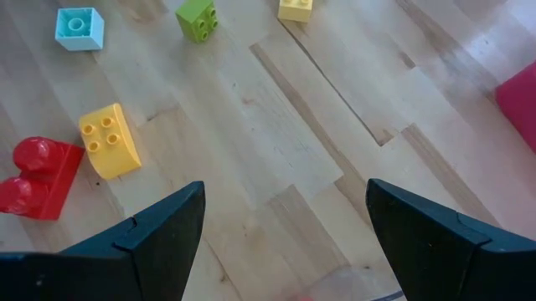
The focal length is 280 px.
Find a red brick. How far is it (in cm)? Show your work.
Position in the image: (38, 177)
Edges: (25, 216), (51, 139)
Apparent size = sqrt((51 - 25)**2 + (216 - 139)**2) = 81 px
Physical size ~ 6.1 cm
Depth = focal length * physical size / apparent size = 280 * 6.1 / 81 = 21.1 cm
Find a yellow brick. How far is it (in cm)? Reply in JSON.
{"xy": [109, 140], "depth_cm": 22.5}
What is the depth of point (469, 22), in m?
0.292
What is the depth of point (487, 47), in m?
0.286
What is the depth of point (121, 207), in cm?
23.3
